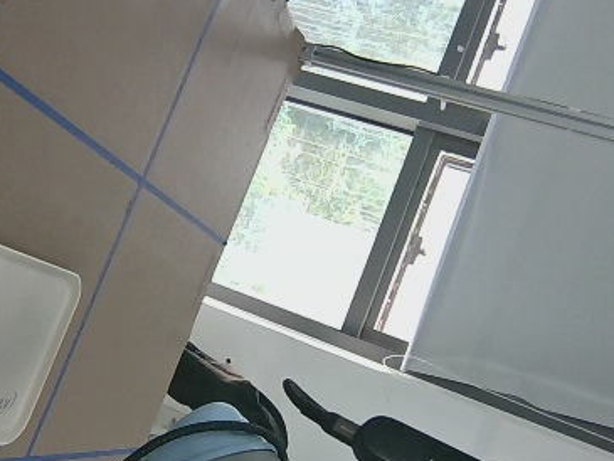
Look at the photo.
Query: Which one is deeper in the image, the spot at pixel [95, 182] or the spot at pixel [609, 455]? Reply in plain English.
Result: That would be the spot at pixel [609, 455].
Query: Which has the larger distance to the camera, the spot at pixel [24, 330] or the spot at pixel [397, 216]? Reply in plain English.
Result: It would be the spot at pixel [397, 216].
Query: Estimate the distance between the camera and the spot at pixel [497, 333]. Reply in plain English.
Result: Depth: 2.48 metres.
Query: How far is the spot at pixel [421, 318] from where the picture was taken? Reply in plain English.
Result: About 2.54 metres.
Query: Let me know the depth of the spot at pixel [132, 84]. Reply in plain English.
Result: Around 0.94 metres.
